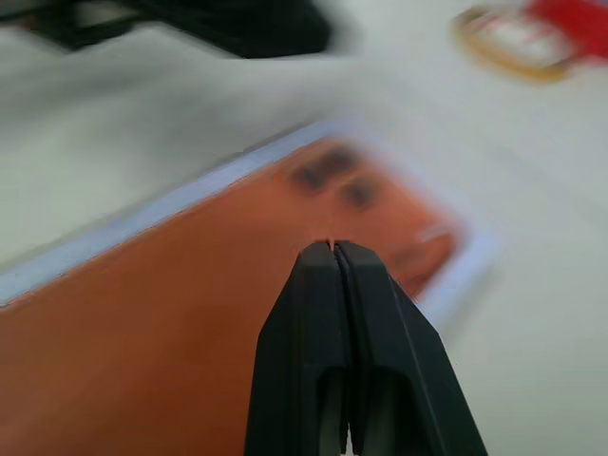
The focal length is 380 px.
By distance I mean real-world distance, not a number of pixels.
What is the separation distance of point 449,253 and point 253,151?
0.110m

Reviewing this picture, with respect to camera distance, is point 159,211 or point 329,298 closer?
point 329,298

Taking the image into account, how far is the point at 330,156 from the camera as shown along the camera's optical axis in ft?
0.662

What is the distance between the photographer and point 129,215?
0.522 ft

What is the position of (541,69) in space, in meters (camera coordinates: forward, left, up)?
(0.321, -0.210, 0.137)

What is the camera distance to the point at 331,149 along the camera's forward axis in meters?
0.205

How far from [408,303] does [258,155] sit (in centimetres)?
13.9

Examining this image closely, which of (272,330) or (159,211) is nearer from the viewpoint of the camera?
(272,330)

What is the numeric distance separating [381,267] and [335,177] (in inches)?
4.75

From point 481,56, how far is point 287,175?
0.778 ft

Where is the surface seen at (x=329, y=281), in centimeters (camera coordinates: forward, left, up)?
(7.3, -0.6, -1.1)

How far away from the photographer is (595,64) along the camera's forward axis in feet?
1.133

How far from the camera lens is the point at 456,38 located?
1.068ft

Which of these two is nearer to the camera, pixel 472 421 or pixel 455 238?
pixel 472 421

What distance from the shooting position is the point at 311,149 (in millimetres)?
202

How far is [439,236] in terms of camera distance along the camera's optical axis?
18.3cm

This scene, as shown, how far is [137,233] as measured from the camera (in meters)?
0.152

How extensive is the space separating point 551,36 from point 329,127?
0.298 m

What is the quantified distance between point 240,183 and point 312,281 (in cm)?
11.4

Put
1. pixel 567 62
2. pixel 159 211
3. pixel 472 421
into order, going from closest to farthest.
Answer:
pixel 472 421, pixel 159 211, pixel 567 62

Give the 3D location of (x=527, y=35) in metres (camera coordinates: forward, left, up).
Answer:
(0.353, -0.218, 0.183)

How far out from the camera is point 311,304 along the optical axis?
0.067 m

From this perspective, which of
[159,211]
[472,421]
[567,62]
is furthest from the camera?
[567,62]
